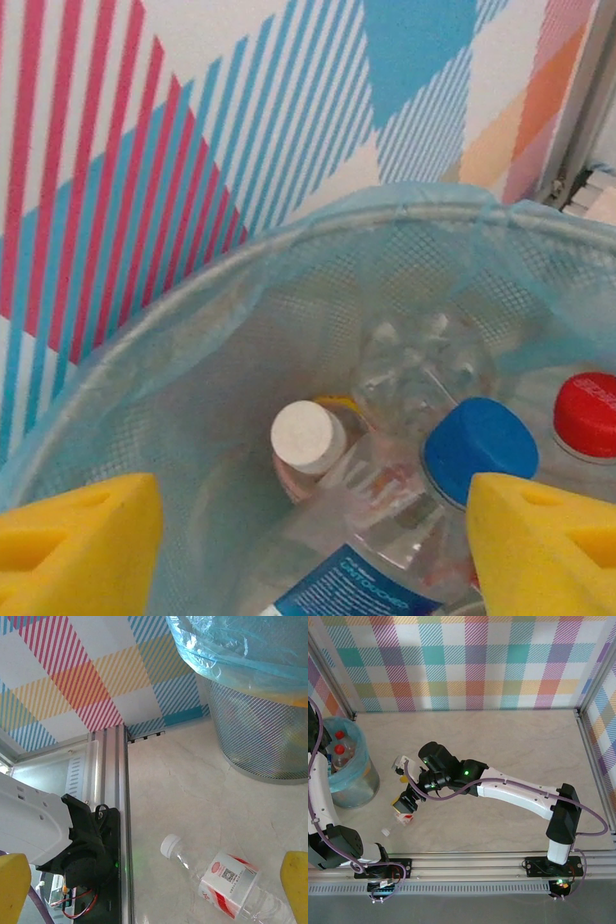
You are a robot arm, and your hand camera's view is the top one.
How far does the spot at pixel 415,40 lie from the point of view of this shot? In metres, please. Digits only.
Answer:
0.237
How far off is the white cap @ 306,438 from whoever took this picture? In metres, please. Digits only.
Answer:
0.223
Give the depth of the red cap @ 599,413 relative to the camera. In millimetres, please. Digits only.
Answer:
182
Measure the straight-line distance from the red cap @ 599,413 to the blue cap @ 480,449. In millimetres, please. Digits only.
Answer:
63
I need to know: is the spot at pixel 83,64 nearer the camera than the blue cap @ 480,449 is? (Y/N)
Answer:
Y.
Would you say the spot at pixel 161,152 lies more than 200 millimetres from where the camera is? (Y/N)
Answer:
N.
